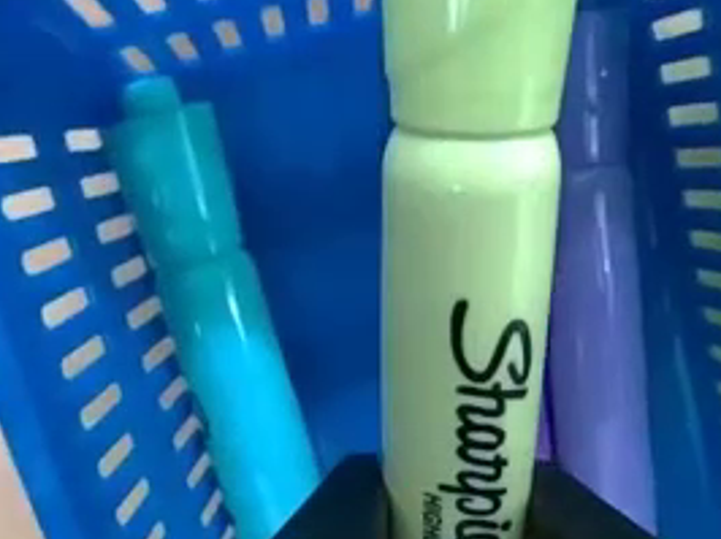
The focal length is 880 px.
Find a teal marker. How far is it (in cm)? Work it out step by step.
Location: (207, 266)
Endpoints: (170, 323), (263, 296)
Span in the image = sqrt((263 - 170)^2 + (323 - 296)^2) = 97 px
Actual span ≈ 1.5 cm
Distance = focal length * actual span / span in the image = 880 * 1.5 / 97 = 13.6 cm
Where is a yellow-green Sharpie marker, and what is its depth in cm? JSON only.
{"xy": [472, 185], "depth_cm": 7.2}
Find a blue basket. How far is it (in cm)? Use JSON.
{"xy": [1, 50], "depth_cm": 10.3}
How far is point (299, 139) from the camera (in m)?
0.15
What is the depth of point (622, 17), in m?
0.14
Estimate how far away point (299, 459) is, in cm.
14.7
